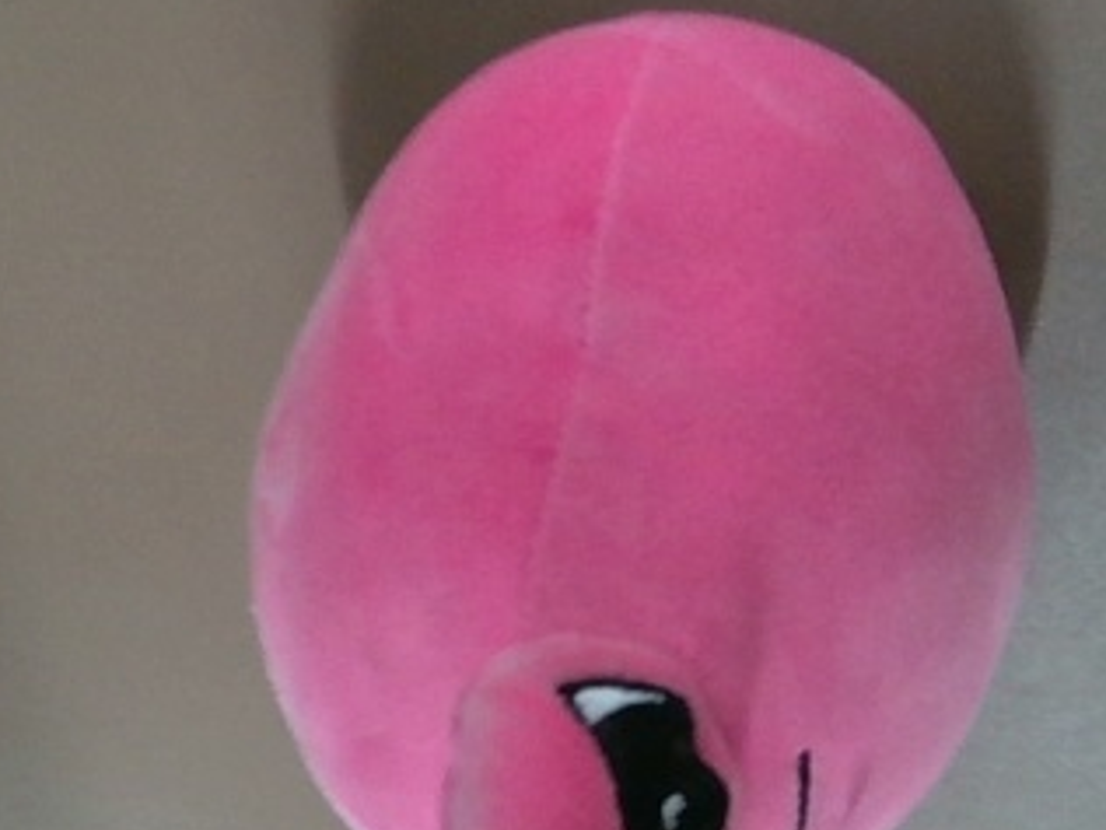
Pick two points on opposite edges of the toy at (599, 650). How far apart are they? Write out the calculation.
True size ≈ 13.2 cm
Endpoints: (291, 731), (1023, 541)
Apparent size = √((1023 − 291)² + (731 − 541)²) = 756 px
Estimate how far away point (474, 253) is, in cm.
21.0
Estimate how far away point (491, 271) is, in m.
0.208
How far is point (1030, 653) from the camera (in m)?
0.316
